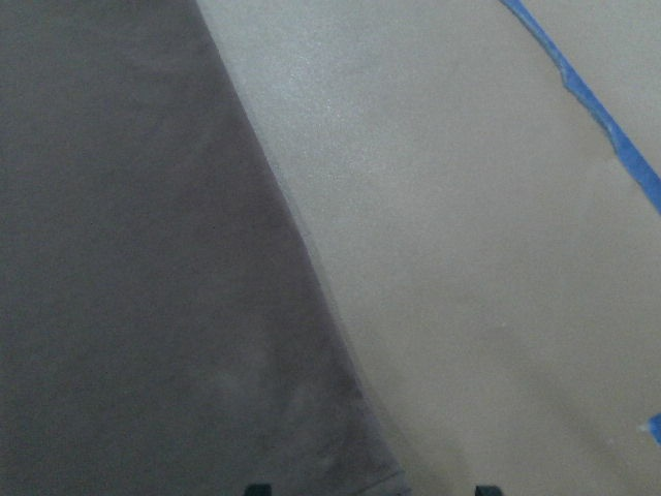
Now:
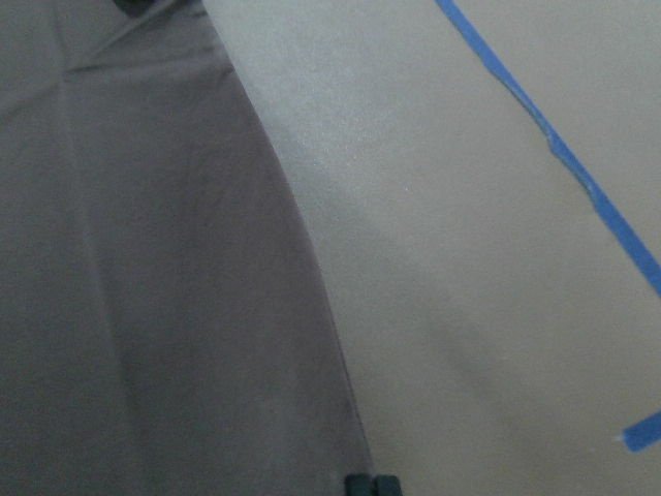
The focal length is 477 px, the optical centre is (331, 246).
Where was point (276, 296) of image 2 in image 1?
[224, 242]
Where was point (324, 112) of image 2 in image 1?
[297, 31]
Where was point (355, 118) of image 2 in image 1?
[334, 40]
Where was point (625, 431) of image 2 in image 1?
[652, 419]
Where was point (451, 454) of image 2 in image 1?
[437, 442]
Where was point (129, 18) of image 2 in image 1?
out of view
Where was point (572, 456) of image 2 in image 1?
[588, 447]
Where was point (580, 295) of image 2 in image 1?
[598, 252]
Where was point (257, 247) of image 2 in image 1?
[205, 183]
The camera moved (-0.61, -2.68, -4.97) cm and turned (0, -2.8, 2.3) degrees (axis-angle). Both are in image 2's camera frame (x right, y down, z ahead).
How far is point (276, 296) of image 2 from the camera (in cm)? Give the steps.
In image 1: (224, 242)
Lens distortion: small
Without the rotation = (224, 242) rotated by (0, 2.8, -2.3) degrees = (248, 246)
Shift in y = 246 - 296 = -50 px
Pixels from centre = 246 - 246 = 0 px
Depth = (focal length * move down - pixels from centre * move ahead) / shift = (477 * (-2.68) - 0 * (-4.97)) / (-50) = (-1278.36 - 0) / (-50) = -1278.36 / (-50) = 25.6 cm
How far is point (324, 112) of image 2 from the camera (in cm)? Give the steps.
In image 1: (297, 31)
Lens distortion: small
Without the rotation = (297, 31) rotated by (0, 2.8, -2.3) degrees = (312, 33)
Shift in y = 33 - 112 = -79 px
Pixels from centre = 33 - 246 = -213 px
Depth = (focal length * move down - pixels from centre * move ahead) / shift = (477 * (-2.68) - (-213) * (-4.97)) / (-79) = (-1278.36 - 1058.61) / (-79) = -2336.97 / (-79) = 29.6 cm
